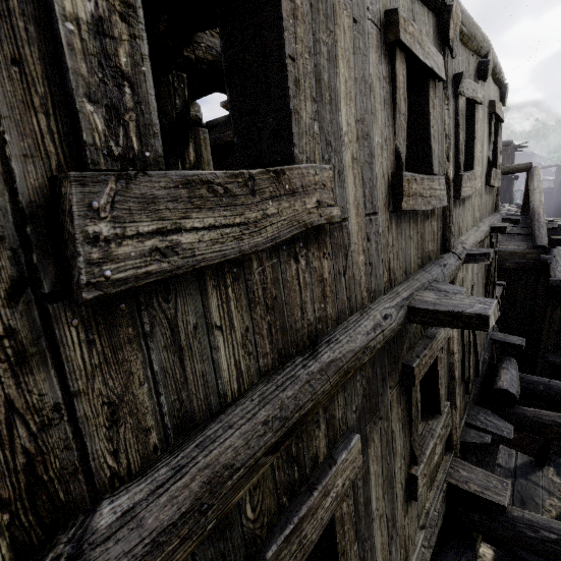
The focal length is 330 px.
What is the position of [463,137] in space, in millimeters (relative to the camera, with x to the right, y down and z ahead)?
(2323, -1812, 4197)

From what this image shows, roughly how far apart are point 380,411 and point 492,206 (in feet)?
20.7

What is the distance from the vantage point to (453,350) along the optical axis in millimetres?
4267

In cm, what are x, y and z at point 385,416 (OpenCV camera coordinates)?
(83, 109, 264)

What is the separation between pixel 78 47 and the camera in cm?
77

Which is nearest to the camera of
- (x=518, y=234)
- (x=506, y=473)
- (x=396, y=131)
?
(x=396, y=131)

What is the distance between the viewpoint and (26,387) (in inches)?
29.6

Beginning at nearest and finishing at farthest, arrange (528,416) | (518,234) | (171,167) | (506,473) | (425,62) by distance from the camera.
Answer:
(425,62), (171,167), (528,416), (506,473), (518,234)

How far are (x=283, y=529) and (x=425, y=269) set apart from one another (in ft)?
8.31

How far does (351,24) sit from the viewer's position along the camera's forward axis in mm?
1951

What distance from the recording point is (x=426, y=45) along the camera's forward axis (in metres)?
2.77

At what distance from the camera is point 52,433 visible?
80 cm

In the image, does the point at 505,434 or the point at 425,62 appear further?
the point at 505,434

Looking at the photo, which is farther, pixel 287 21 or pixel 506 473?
pixel 506 473

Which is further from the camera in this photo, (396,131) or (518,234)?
(518,234)

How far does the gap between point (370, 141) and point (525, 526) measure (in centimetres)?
465

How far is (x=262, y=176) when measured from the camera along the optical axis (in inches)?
50.6

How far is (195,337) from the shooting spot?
114 centimetres

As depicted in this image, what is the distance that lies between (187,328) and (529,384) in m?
8.83

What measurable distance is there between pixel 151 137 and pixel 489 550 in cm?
858

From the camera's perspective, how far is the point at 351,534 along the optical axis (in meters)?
2.10

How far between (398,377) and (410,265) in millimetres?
1010

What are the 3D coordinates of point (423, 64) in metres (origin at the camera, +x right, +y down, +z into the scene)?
(1.23, -1.86, 2.83)
